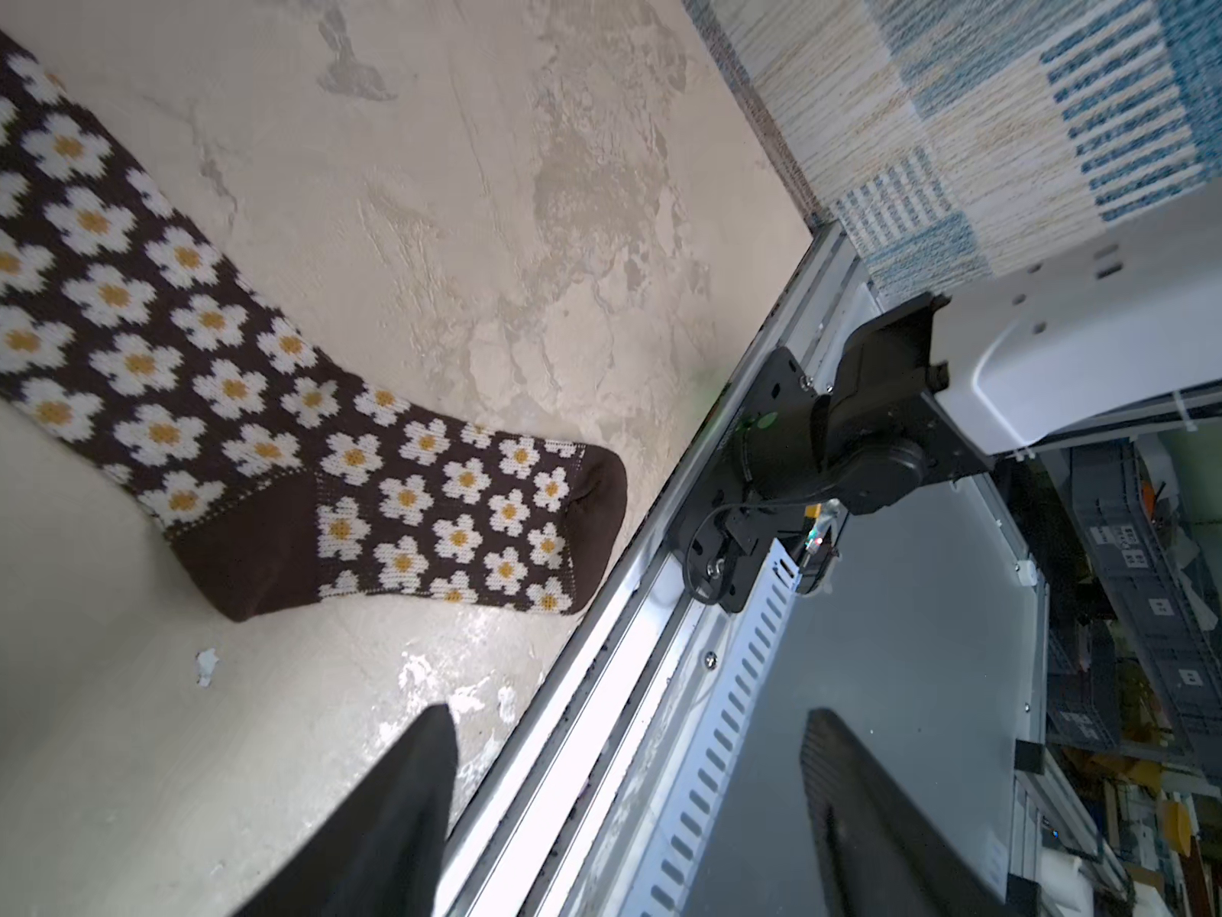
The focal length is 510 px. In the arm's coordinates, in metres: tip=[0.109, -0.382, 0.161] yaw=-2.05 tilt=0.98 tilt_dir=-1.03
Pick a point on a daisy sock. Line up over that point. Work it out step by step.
Daisy sock: at (172, 318)
Going straight down, the gripper lands at: (421, 676)
Offset right in the image ≈ -0.099 m
Offset up in the image ≈ 0.113 m
Image right, in the arm's axes = (cos(yaw), sin(yaw)) = (cos(-2.05), sin(-2.05)) = (-0.461, -0.887)
Image up, in the arm's axes = (-sin(yaw), cos(yaw)) = (0.887, -0.461)
Move = offset right · image right + offset up · image up = -0.099 · (-0.461, -0.887) + 0.113 · (0.887, -0.461) = (0.146, 0.036) m
New position = tip + move = (0.109, -0.382) + (0.146, 0.036) = (0.255, -0.346) m
Length of the move = √(0.146² + 0.036²) = 0.150 m
Lined up before the move (within 0.02 m)? 0.150 ≥ 0.02, so no
